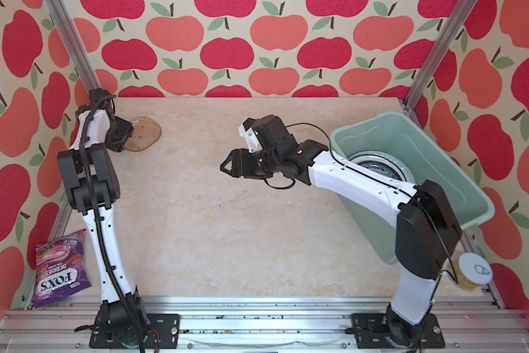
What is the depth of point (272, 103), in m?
1.235
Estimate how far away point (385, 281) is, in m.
0.831
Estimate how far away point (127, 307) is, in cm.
65.5
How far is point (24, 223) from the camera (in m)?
0.837
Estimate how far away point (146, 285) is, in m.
0.822
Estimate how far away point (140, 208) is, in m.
0.960
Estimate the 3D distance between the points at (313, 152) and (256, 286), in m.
0.409
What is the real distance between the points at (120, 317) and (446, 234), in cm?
61.6
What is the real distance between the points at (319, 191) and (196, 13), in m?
0.668
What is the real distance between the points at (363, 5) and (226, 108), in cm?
56.9
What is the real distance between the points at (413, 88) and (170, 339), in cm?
112.9
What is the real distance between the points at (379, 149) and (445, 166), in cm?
19.9
